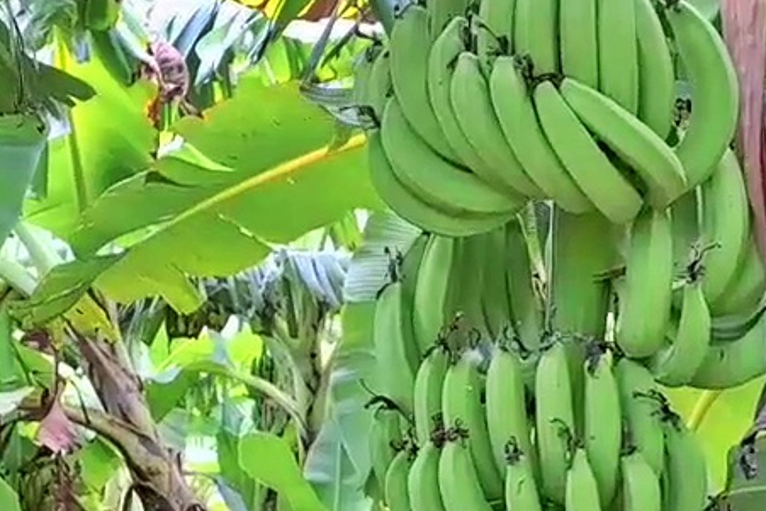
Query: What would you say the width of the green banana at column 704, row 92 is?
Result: 0.05 m
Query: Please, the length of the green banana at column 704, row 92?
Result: 0.17 m
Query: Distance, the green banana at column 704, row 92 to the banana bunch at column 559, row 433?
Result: 0.35 m
